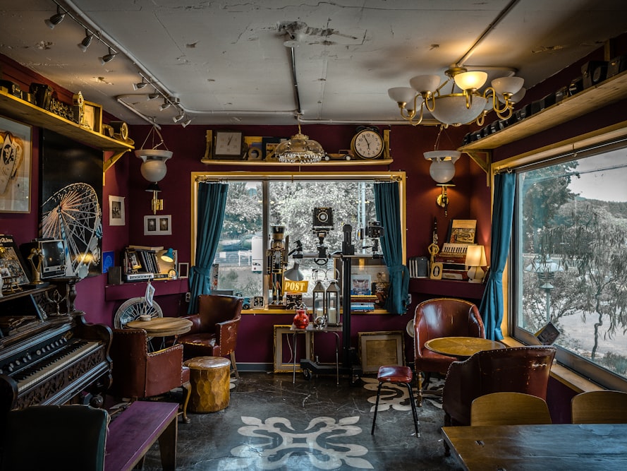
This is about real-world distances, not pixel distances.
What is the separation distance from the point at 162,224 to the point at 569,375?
4742 millimetres

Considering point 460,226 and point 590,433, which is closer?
point 590,433

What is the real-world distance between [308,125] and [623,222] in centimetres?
373

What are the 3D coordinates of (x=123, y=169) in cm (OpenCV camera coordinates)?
(-237, -83, 593)

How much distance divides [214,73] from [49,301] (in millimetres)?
2292

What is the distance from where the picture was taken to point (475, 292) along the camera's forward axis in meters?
5.40

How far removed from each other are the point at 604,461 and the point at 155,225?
5265mm

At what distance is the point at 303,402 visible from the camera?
4909 millimetres

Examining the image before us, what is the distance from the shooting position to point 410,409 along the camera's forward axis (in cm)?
473

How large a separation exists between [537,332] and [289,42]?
319 cm

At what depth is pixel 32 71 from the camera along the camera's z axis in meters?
4.03

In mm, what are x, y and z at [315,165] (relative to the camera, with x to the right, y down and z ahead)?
(26, -896, 6118)

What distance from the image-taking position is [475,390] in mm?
3490

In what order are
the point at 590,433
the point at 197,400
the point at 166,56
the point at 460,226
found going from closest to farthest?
the point at 590,433 → the point at 166,56 → the point at 197,400 → the point at 460,226

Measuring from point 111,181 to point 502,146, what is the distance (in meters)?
4.42

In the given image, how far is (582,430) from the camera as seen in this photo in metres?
2.47

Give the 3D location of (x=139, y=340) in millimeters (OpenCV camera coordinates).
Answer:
(-1482, 897, 4056)

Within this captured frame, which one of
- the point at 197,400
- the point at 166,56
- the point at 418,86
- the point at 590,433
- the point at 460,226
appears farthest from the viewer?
the point at 460,226

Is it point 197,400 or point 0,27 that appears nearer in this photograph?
point 0,27

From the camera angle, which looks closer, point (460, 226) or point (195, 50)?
point (195, 50)

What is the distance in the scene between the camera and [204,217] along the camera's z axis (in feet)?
19.9

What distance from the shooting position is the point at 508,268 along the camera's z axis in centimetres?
520

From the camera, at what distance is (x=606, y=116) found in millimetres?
3404
